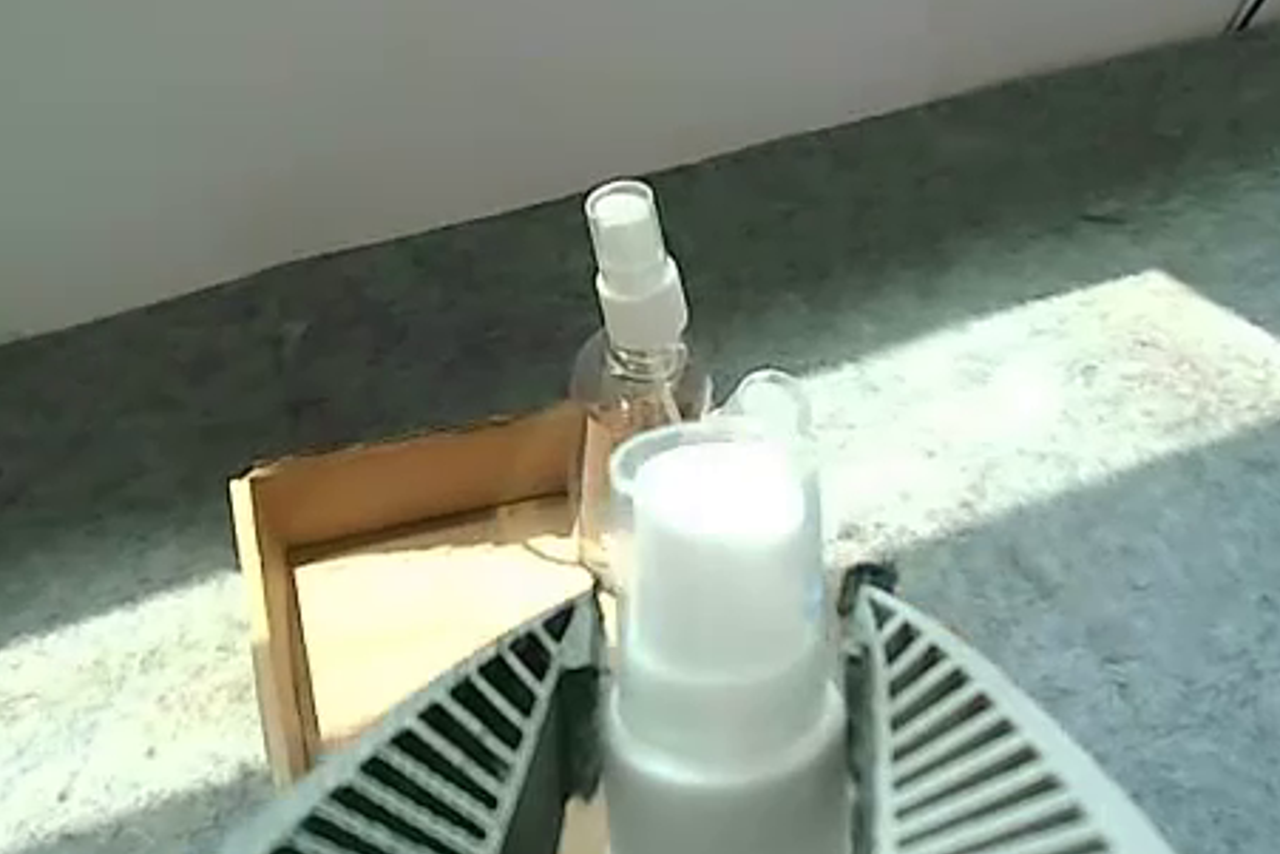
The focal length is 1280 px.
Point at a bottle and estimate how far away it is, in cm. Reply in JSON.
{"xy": [640, 384], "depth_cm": 35.8}
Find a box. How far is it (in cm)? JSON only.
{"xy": [401, 554], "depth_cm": 42.0}
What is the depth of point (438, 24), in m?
0.455
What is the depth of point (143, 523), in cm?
42.5
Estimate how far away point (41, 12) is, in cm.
39.1
